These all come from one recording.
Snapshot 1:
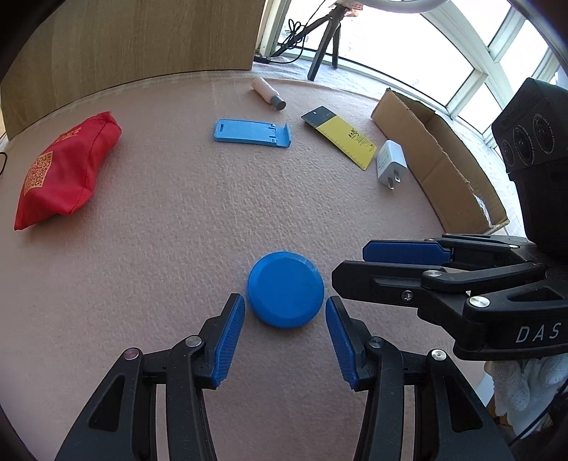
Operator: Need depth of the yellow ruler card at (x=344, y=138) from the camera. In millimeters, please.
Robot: 235
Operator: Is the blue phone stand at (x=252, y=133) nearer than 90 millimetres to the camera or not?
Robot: no
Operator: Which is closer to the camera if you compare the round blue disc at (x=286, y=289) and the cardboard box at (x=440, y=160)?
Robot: round blue disc
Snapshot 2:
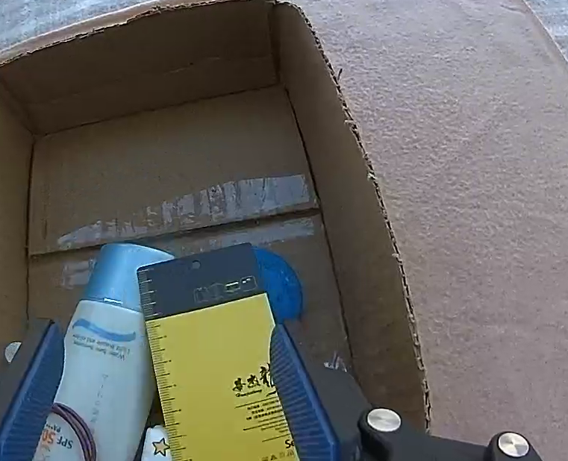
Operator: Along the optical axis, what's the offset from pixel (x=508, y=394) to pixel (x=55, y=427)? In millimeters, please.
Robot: -40
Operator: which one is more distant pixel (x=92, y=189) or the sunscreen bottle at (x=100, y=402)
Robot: pixel (x=92, y=189)
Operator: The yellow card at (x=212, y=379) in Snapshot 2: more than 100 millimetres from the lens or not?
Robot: yes
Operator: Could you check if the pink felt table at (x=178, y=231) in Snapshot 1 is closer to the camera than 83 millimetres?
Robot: no
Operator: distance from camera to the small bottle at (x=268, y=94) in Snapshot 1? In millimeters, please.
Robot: 234
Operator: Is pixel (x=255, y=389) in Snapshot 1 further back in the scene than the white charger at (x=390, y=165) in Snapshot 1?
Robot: no
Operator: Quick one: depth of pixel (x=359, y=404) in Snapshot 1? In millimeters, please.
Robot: 118
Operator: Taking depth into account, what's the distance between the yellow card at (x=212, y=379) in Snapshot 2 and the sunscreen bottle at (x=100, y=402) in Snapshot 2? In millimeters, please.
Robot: 46
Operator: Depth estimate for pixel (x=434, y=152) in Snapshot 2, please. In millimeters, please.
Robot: 245
